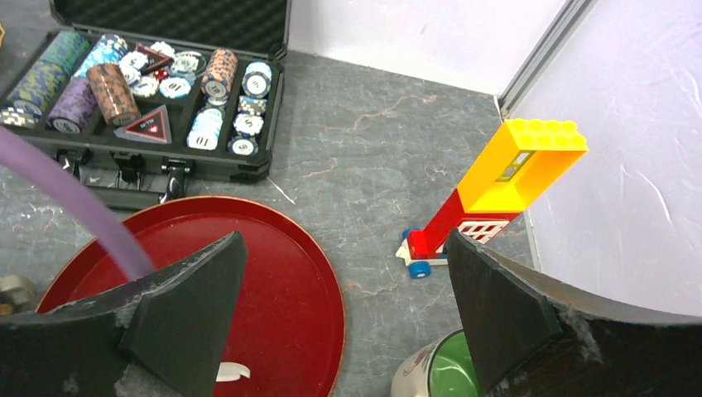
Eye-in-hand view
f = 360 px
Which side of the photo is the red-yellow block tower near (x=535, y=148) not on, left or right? left
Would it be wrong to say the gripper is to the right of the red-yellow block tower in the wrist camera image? yes
